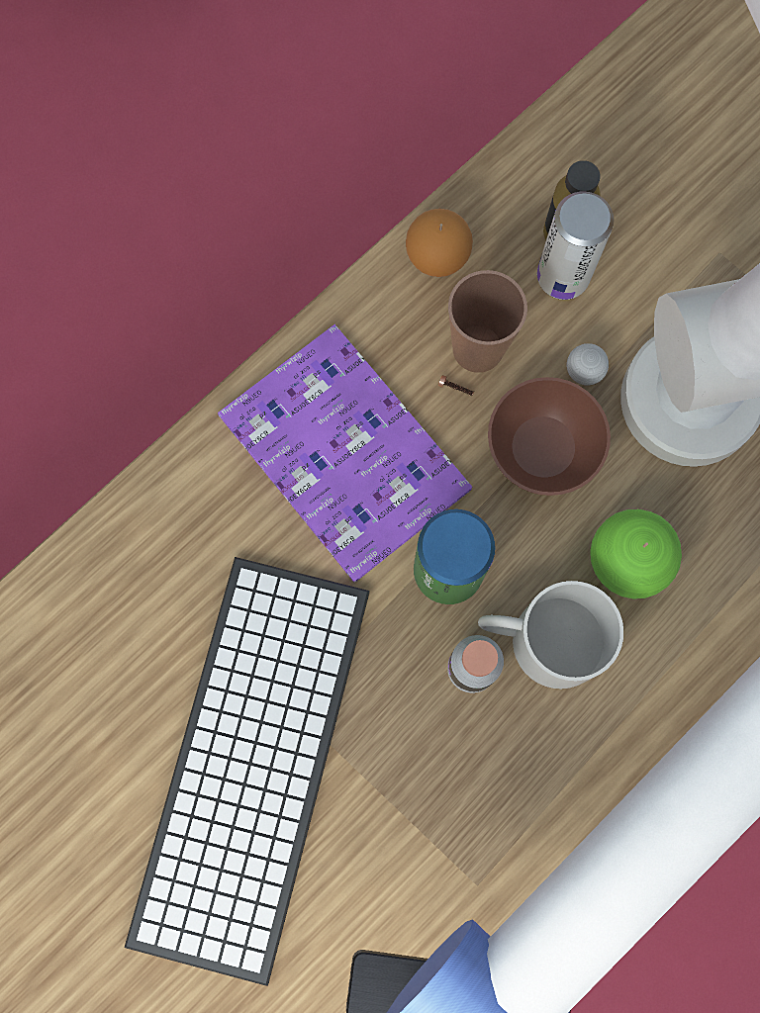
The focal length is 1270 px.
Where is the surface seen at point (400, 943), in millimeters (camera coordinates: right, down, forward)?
(18, 386, 1123)

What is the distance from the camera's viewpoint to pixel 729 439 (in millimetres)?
1187

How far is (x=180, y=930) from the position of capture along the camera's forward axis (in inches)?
43.73

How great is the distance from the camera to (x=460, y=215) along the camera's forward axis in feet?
4.18

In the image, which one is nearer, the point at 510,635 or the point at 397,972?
the point at 397,972

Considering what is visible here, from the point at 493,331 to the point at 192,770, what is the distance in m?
0.51

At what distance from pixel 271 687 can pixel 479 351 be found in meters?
0.36

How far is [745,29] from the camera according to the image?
1321mm

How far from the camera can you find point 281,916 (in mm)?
1114

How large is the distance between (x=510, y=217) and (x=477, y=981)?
796mm

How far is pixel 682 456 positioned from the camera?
46.73 inches

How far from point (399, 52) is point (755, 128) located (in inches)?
43.50

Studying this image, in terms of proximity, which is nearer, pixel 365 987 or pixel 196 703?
pixel 365 987

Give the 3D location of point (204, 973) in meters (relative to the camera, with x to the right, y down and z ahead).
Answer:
(-0.154, 0.411, 1.116)

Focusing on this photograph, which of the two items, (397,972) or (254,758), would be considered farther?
(254,758)

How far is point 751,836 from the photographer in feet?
6.45

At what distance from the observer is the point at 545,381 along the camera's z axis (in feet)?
3.91

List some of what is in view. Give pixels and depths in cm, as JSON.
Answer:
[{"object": "can", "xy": [453, 556], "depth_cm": 107.3}, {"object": "mug", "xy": [563, 634], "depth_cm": 117.7}]
